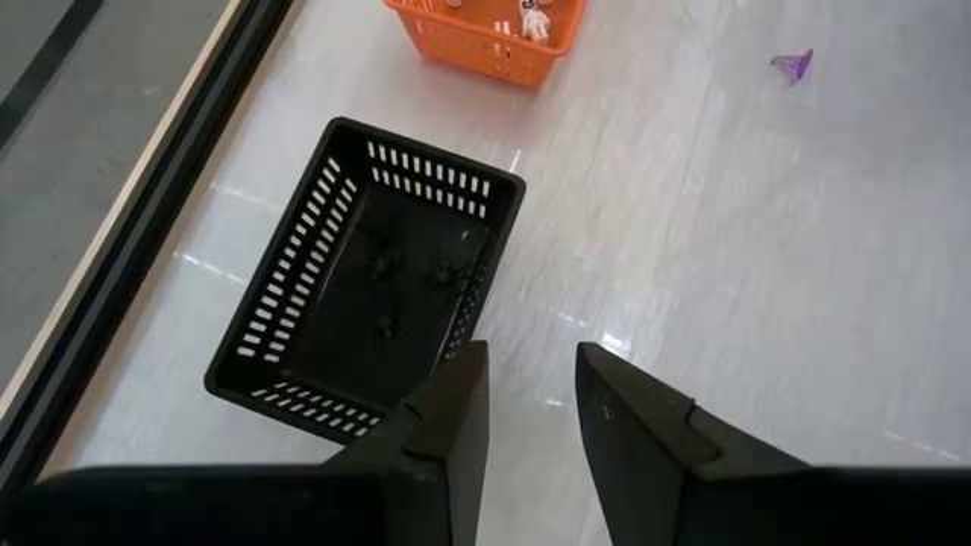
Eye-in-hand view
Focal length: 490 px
Query: how much further forward from fingertips to the orange basket at x=466, y=37
A) 37.4 centimetres
B) 22.5 centimetres
Result: B
Query: how much further forward from fingertips to the black basket at x=358, y=311
A) 7.8 centimetres
B) 11.5 centimetres
C) 17.0 centimetres
D) 5.3 centimetres
Result: C
Query: right shift needed to reach the black basket at x=358, y=311?
A) Yes
B) No
Result: B
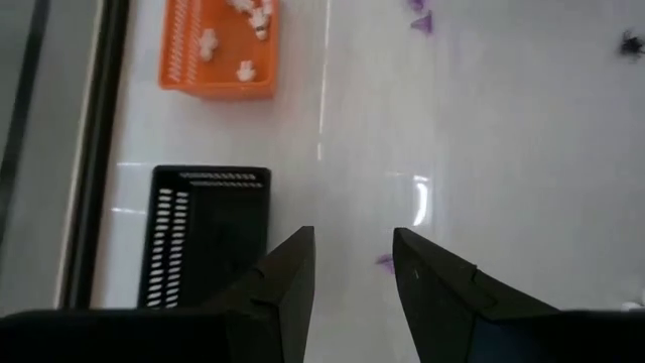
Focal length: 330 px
Query: how much further forward from fingertips to the tiny black spider at x=630, y=44
A) 113.7 centimetres
B) 26.5 centimetres
C) 54.9 centimetres
D) 235.8 centimetres
Result: B
Query: how much further forward from fingertips to the black basket at x=209, y=200
A) 22.0 centimetres
B) 44.4 centimetres
C) 89.5 centimetres
D) 180.3 centimetres
Result: A
Query: right shift needed to reach the tiny black spider at x=630, y=44?
A) No
B) Yes
Result: B
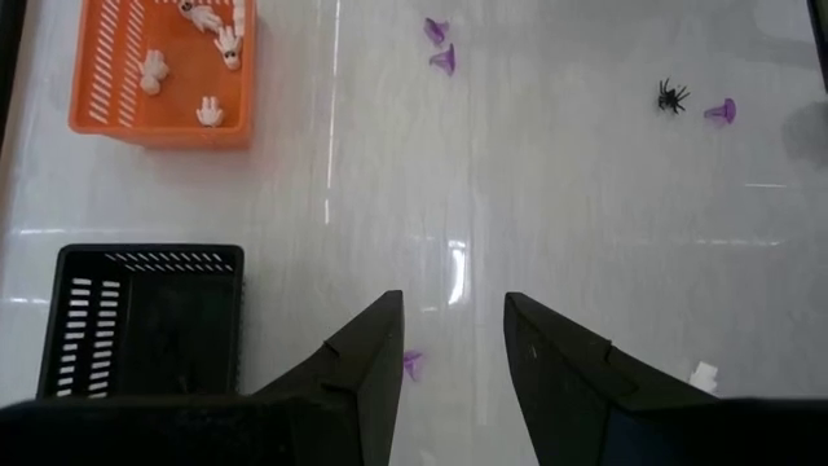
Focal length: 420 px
Query: how much further forward from fingertips to the tiny black spider at x=670, y=97
A) 30.7 centimetres
B) 15.9 centimetres
C) 8.2 centimetres
D) 4.3 centimetres
Result: A
Query: how much further forward from fingertips to the black basket at x=142, y=334
A) 16.3 centimetres
B) 8.3 centimetres
Result: A
Query: right shift needed to reach the black basket at x=142, y=334?
A) No
B) Yes
Result: A
